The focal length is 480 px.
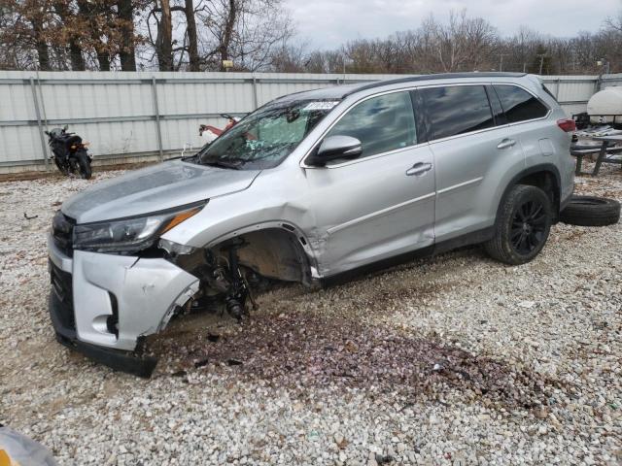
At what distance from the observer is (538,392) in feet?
8.92

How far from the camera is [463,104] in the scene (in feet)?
13.5

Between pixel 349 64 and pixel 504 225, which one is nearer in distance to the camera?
pixel 504 225

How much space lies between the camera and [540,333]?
3.35 m

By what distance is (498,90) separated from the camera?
171 inches

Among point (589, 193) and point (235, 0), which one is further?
point (235, 0)

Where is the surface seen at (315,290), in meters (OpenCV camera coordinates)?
(0.04, 0.49, 4.09)

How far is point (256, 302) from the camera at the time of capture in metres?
3.80

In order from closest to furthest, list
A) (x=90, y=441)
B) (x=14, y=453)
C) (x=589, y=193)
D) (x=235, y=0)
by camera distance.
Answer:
(x=14, y=453) < (x=90, y=441) < (x=589, y=193) < (x=235, y=0)

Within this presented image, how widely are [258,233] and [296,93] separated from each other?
168 cm

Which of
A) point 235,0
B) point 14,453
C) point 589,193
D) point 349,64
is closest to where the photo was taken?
point 14,453

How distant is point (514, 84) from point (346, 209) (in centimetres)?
239

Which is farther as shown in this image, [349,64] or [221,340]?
[349,64]

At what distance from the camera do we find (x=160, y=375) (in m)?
3.00

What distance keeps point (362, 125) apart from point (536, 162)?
185cm

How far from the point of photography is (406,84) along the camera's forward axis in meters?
3.84

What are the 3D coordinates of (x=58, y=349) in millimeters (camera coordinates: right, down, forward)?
(-1757, 809, 3357)

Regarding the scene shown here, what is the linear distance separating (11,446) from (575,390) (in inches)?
109

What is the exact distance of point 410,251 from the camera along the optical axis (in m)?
3.72

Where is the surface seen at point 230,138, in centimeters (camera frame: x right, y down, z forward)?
(-68, -80, 407)

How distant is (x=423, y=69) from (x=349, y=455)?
41216 mm

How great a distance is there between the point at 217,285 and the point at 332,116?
143 cm

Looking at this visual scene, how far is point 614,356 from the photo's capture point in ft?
9.97
